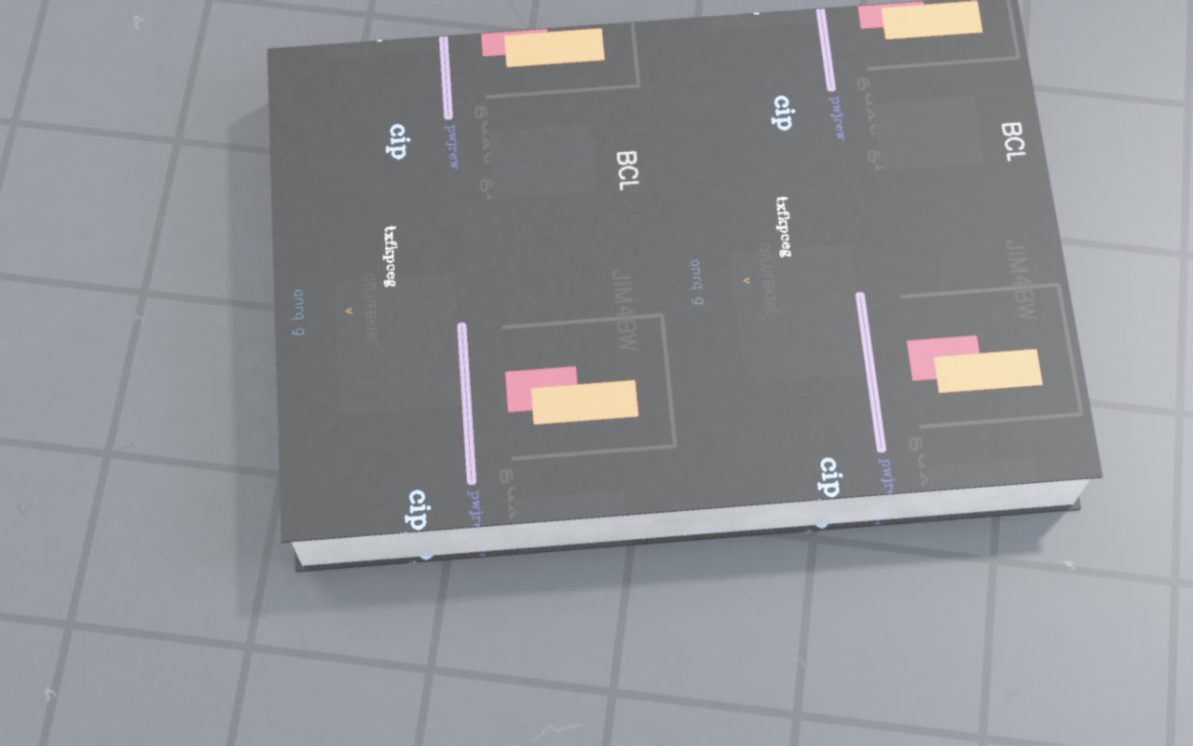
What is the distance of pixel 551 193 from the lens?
23.76 inches

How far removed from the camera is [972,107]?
2.012 feet

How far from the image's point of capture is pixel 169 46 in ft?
2.15

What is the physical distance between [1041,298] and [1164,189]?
0.238 ft

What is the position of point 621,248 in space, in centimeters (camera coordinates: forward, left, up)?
(59.7, -0.7, 3.5)

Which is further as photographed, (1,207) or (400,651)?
(1,207)

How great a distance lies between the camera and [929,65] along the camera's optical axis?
61.8cm

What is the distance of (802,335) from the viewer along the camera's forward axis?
1.927ft

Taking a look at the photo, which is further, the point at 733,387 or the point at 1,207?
the point at 1,207

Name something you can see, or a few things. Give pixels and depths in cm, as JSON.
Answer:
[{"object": "book", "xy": [667, 284], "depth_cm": 59.3}]

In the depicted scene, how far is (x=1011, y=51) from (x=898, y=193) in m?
0.06

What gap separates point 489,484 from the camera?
57.2cm

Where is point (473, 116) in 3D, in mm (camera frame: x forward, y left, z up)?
(613, 36, 74)

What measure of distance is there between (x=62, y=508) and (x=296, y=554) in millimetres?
68

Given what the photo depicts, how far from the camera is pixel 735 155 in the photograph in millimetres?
608

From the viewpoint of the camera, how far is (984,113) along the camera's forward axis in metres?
0.61

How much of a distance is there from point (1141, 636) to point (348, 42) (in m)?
0.29
